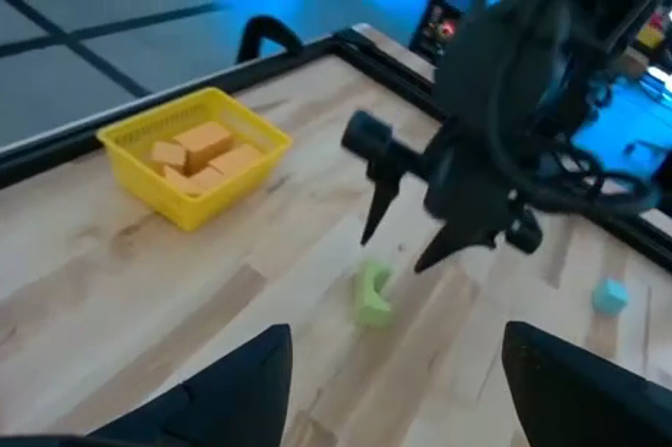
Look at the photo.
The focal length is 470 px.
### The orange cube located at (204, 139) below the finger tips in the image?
No.

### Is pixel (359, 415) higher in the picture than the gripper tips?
No.

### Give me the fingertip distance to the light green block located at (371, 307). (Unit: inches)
13.0in in a straight line.

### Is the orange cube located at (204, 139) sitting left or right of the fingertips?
It's left for the orange cube located at (204, 139).

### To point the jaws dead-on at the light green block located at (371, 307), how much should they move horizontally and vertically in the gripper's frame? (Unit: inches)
It's 0.2in right and 5.2in down.

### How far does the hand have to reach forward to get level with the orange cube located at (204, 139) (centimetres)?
Estimated 40.5cm.

